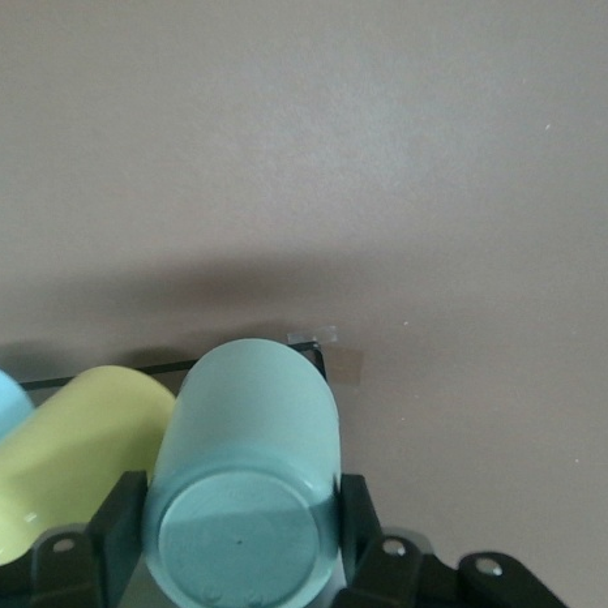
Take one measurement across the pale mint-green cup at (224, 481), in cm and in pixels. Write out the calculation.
Physical span ≈ 5.3 cm
Edge pixels: (152, 479), (340, 485)
Span in pixels = √((340 − 152)² + (485 − 479)²) = 188 px
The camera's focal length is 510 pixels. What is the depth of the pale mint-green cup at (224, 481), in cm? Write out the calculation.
Distance = focal length × physical span ÷ span in pixels = 510 × 5.3 ÷ 188 = 14.4 cm
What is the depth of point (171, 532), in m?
0.14
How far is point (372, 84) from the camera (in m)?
0.28
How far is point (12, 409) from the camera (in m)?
0.23
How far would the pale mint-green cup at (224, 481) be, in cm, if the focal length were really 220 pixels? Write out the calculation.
Distance = focal length × physical span ÷ span in pixels = 220 × 5.3 ÷ 188 = 6.2 cm
